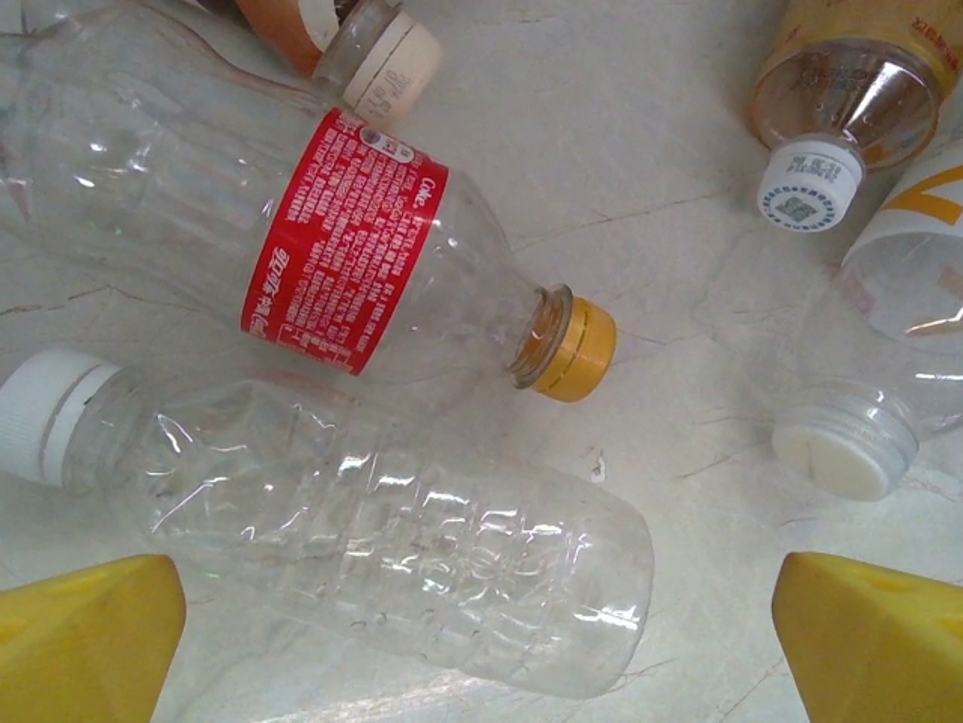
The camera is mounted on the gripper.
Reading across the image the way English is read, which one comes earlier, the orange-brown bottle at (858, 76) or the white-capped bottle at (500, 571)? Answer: the white-capped bottle
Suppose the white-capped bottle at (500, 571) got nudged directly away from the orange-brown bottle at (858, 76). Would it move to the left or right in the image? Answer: left
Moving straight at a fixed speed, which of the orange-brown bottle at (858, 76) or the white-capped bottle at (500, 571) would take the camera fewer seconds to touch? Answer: the white-capped bottle
